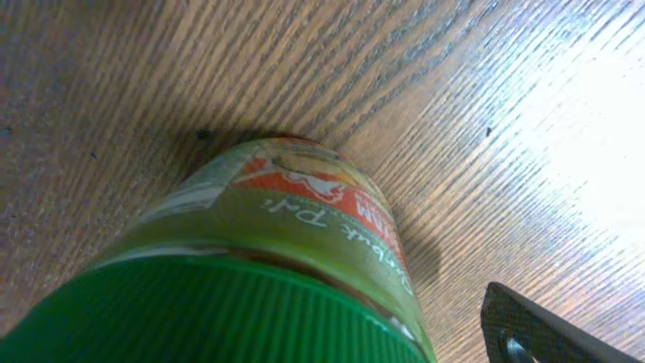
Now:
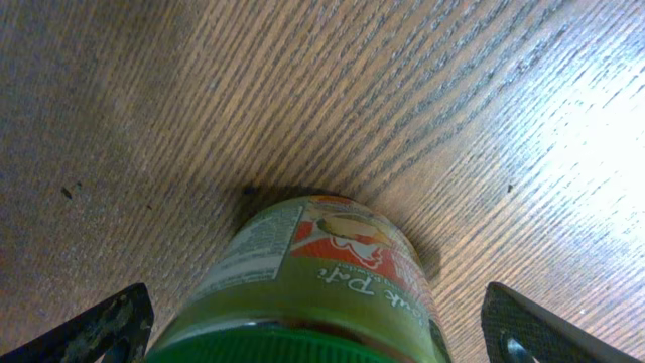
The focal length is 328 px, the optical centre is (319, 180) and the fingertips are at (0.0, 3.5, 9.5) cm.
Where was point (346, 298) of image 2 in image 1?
[292, 228]
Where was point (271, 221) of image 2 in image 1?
[222, 160]
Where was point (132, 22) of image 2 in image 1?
out of view
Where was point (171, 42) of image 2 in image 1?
out of view
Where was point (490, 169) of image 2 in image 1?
[468, 110]
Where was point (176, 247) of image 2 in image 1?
[127, 201]
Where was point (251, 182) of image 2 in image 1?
[206, 125]
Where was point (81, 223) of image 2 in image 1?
[16, 175]
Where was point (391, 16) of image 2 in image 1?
out of view
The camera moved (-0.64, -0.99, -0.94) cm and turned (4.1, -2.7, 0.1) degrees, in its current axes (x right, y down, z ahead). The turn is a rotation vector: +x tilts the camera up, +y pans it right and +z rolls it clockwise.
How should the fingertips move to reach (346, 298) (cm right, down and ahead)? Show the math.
Match in image 1: (292, 228)
Lens distortion: small
Without the rotation = (292, 228) rotated by (-4.1, 2.7, -0.1) degrees = (307, 252)
Parallax in y = 252 - 298 = -46 px
Pixels from centre = 252 - 180 = 72 px
Depth = (focal length · move down - pixels from centre · move ahead) / parallax = (328 · (-0.99) - 72 · (-0.94)) / (-46) = (-324.72 - (-67.68)) / (-46) = -257.04 / (-46) = 5.6 cm
Right of the camera = (x - centre x) · depth / focal length = (346 - 319) · 5.6 / 328 = 0.5 cm
Down from the camera = (y - centre y) · depth / focal length = (298 - 180) · 5.6 / 328 = 2.0 cm
Offset = (right, down, depth) - fingertips = (0.5, 2.0, 5.6) - (0.0, 3.5, 9.5) = (0.5, -1.5, -3.9) cm
If I closed now, would that point be between the fingertips? no
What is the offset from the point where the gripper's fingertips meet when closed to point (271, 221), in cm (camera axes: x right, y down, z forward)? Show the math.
Match in image 1: (222, 160)
Lens distortion: small
Without the rotation = (222, 160) rotated by (-4.1, 2.7, -0.1) degrees = (239, 184)
Parallax in y = 184 - 221 = -37 px
Pixels from centre = 184 - 180 = 4 px
Depth = (focal length · move down - pixels from centre · move ahead) / parallax = (328 · (-0.99) - 4 · (-0.94)) / (-37) = (-324.72 - (-3.76)) / (-37) = -320.96 / (-37) = 8.7 cm
Right of the camera = (x - centre x) · depth / focal length = (271 - 319) · 8.7 / 328 = -1.3 cm
Down from the camera = (y - centre y) · depth / focal length = (221 - 180) · 8.7 / 328 = 1.1 cm
Offset = (right, down, depth) - fingertips = (-1.3, 1.1, 8.7) - (0.0, 3.5, 9.5) = (-1.3, -2.4, -0.8) cm
If I closed now, would that point be between the fingertips? no
